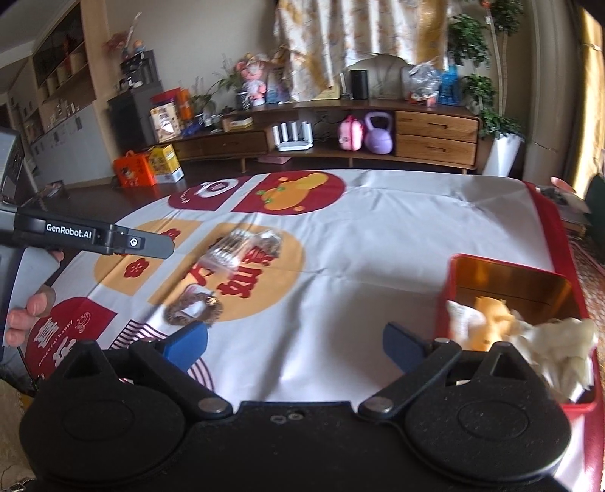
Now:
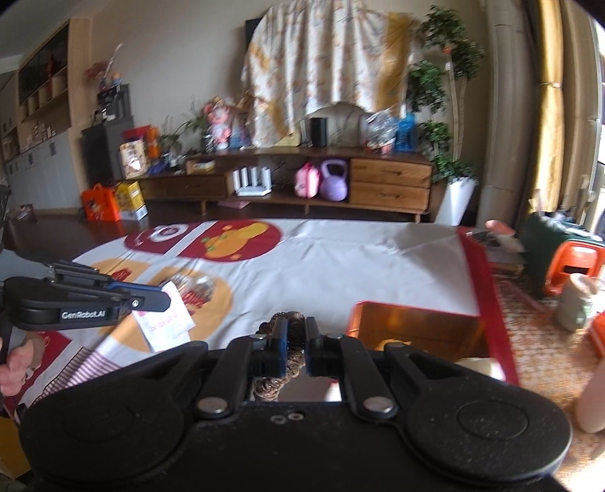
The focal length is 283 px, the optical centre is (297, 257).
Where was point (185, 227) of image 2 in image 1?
[235, 181]
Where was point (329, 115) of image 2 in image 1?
[369, 68]
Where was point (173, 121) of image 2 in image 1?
[204, 82]
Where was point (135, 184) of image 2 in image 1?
[169, 146]
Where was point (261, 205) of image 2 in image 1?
[303, 159]
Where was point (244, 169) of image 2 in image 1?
[284, 124]
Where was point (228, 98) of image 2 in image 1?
[261, 54]
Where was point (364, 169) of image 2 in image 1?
[409, 122]
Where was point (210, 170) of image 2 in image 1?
[248, 126]
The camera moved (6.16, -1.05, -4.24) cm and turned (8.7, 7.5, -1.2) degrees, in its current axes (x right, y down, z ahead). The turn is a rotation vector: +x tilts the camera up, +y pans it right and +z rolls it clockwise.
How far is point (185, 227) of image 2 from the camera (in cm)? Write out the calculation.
Same point in image 1: (235, 181)
Lens distortion: too large to triangulate
Depth by eye ≈ 71.8 cm
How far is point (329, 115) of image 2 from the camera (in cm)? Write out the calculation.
Same point in image 1: (369, 68)
Lens distortion: too large to triangulate
Depth by eye ≈ 176.7 cm
